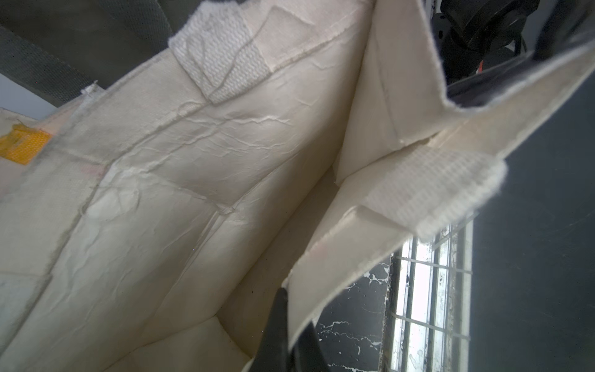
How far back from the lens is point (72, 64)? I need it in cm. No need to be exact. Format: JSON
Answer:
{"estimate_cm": 17}
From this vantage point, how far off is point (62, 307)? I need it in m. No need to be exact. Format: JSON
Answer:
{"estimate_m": 0.10}
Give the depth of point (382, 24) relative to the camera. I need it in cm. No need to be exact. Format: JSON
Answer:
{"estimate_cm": 8}
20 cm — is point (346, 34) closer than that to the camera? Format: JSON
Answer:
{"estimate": true}
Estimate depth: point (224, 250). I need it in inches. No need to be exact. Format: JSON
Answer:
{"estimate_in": 9}
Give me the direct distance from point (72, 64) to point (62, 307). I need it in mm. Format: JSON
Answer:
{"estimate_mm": 181}
